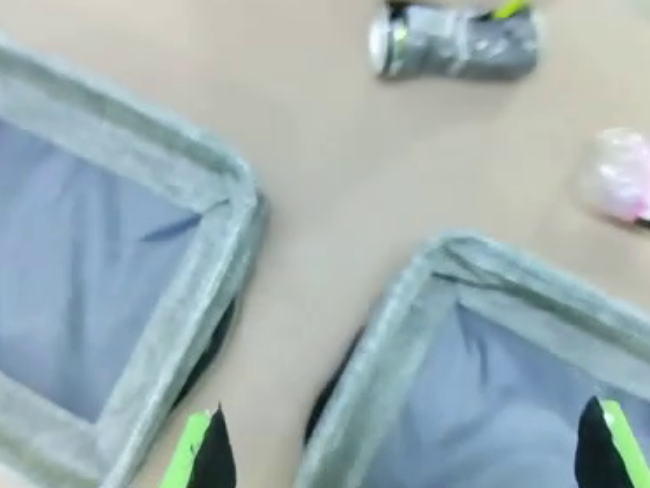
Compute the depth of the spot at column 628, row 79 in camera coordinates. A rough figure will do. 439 mm
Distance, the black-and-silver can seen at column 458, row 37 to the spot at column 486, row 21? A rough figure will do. 26 mm
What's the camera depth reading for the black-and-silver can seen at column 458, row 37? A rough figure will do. 395 mm
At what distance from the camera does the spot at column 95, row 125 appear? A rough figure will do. 413 mm
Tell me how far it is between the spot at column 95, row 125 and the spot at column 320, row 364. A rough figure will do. 220 mm
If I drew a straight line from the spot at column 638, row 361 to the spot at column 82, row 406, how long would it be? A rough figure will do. 363 mm
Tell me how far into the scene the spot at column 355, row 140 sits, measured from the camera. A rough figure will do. 425 mm
